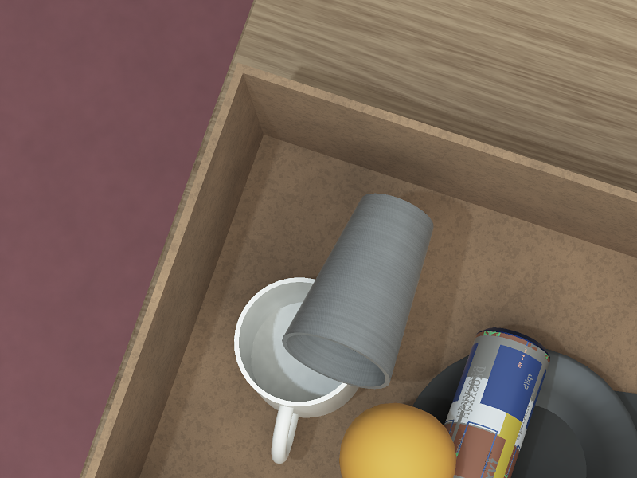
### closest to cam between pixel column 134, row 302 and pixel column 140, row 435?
pixel column 140, row 435

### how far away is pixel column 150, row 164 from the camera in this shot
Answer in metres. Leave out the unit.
2.17

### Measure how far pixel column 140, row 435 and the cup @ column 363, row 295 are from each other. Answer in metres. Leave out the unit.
0.20

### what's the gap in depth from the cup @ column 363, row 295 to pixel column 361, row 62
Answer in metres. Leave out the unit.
0.20

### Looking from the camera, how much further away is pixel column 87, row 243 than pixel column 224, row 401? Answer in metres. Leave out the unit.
0.90

